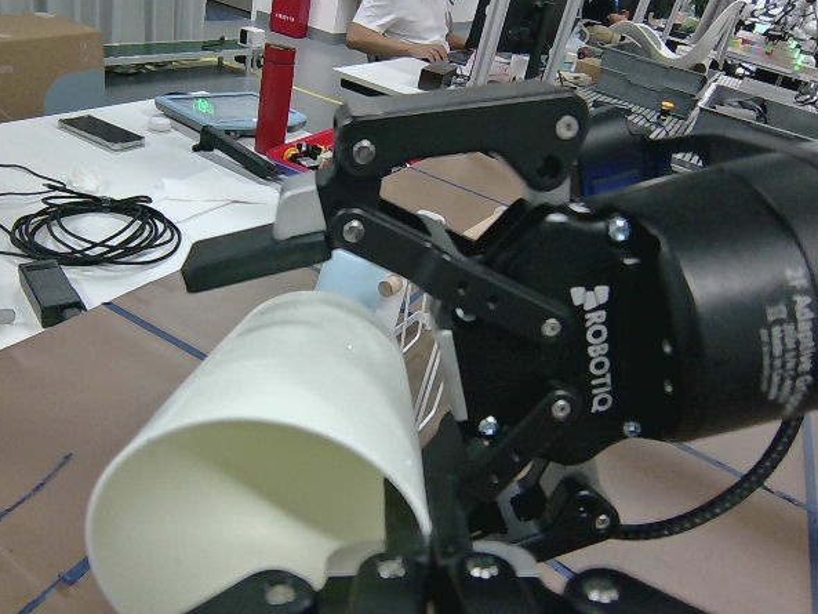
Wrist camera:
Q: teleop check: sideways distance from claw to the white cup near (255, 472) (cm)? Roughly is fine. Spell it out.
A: Left five centimetres.
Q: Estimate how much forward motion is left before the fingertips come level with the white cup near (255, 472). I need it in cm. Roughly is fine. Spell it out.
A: Three centimetres.
